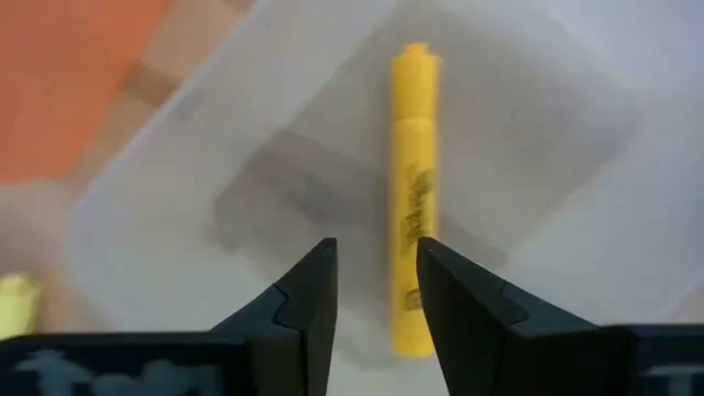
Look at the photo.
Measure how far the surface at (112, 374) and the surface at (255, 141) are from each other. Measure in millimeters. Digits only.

133

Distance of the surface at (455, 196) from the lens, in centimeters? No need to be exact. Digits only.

16

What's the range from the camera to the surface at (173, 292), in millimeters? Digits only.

167

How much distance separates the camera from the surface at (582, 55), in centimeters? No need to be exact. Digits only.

15

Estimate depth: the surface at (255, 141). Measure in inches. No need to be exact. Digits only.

6

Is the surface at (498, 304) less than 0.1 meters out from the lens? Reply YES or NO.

YES

